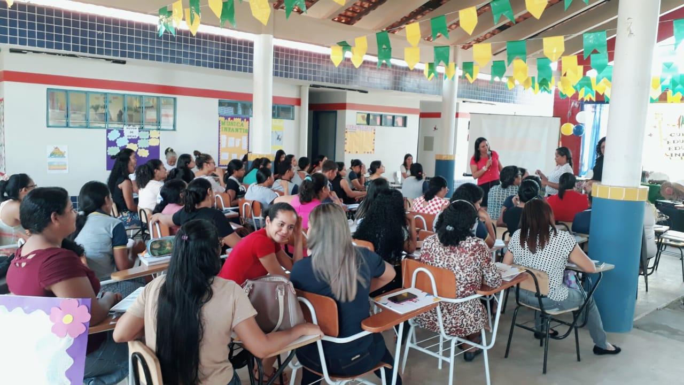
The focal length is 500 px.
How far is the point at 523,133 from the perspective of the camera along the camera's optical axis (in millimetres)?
11516

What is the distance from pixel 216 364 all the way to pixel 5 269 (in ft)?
4.77

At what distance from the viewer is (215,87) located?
9.62 m

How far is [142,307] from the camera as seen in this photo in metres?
1.92

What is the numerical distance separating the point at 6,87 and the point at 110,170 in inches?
77.4

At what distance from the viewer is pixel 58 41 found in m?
6.80

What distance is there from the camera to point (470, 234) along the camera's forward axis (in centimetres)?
313

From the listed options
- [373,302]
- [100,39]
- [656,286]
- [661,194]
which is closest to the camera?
[373,302]

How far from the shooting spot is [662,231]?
5.23m

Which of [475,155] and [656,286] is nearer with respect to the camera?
[656,286]

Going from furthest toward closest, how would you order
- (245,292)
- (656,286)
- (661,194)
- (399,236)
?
(661,194), (656,286), (399,236), (245,292)

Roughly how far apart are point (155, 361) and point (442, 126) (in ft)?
29.9

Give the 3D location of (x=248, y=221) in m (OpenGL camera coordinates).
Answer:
(-1.06, -0.32, -5.68)

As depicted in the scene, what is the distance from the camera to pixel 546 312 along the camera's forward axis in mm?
3445

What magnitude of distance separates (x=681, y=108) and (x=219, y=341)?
12824 millimetres

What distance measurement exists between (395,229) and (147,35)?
5.76 meters

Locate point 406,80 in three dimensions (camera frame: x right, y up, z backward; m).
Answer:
(1.49, 2.57, -11.57)

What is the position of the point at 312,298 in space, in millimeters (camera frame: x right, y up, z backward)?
(-138, -500, -2385)

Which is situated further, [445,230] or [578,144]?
[578,144]

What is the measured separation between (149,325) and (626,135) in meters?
3.69

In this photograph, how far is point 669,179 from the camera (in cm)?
1142

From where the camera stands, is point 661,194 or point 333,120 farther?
point 333,120

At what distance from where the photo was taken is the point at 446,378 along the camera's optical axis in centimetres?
325
